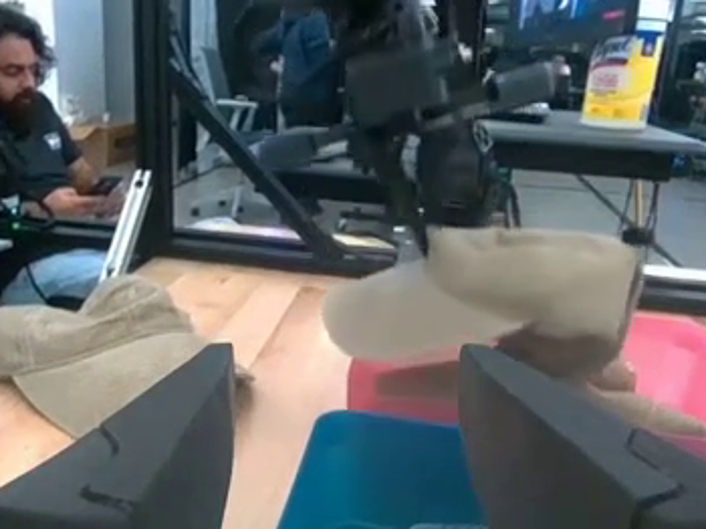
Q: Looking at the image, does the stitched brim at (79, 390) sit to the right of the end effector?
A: No
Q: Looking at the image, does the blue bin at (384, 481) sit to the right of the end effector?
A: Yes
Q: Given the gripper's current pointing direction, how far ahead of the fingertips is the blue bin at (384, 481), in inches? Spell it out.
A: Eight inches
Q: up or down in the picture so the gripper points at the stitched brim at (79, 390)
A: Down
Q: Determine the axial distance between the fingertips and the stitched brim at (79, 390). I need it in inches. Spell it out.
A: Twelve inches
